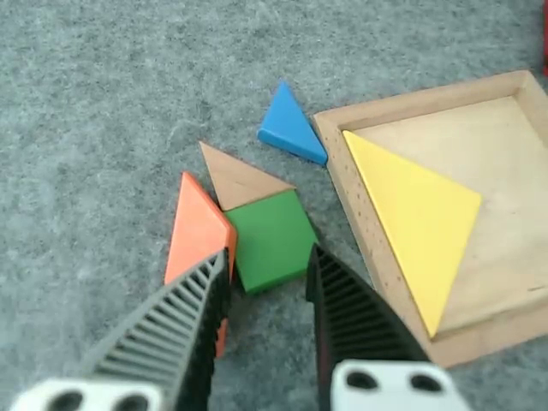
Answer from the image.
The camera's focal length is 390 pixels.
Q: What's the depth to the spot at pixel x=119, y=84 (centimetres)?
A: 18.5 cm
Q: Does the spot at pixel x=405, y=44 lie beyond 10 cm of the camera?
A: yes
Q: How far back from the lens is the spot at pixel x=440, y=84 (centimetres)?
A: 19.6 cm
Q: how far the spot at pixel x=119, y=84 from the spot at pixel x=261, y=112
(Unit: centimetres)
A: 6.8 cm
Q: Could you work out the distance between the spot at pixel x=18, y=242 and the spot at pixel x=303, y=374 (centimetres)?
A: 12.4 cm
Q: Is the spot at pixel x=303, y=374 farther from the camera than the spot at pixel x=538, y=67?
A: no
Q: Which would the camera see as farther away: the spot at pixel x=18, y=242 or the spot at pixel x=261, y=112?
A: the spot at pixel x=261, y=112
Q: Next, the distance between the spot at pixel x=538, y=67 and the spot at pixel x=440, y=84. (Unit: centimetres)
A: 6.8 cm
